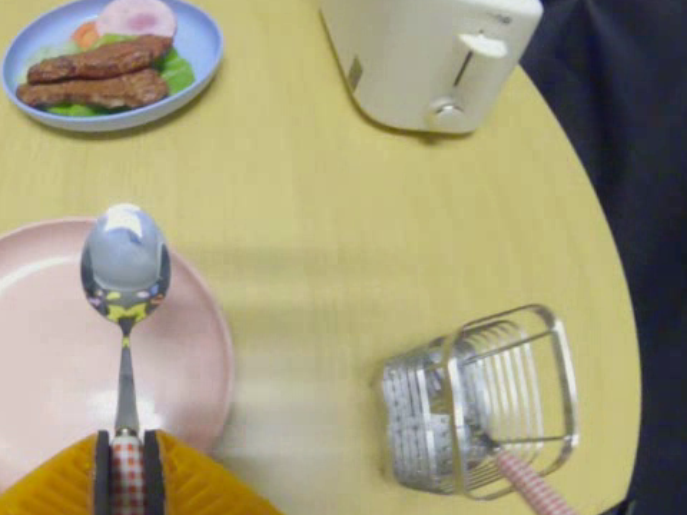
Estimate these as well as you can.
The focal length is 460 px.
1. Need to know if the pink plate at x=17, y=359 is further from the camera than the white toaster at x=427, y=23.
No.
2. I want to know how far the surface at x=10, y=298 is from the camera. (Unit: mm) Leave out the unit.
241
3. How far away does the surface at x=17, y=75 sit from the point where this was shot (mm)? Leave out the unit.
302
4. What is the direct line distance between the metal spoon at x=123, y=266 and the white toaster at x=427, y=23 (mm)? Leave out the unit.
265
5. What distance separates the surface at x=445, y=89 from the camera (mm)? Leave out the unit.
337
